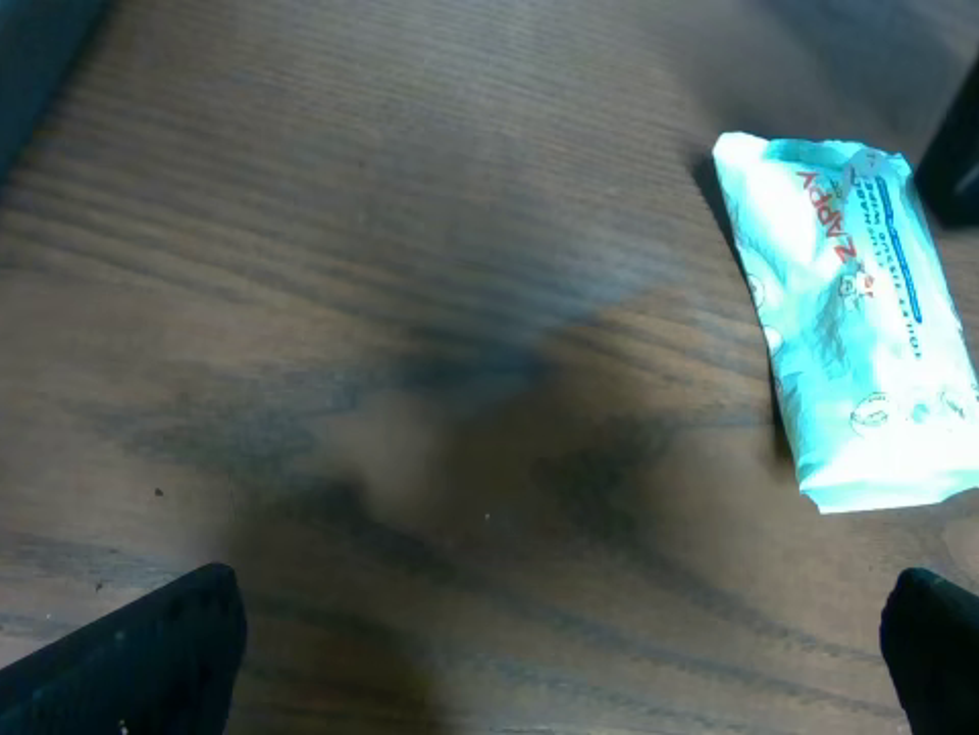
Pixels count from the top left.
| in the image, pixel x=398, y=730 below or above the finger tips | Below |
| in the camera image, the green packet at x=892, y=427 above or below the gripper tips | Above |
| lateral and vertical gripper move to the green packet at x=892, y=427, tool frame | Right by 92 millimetres / down by 22 millimetres |
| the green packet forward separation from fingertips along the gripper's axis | 85 millimetres |
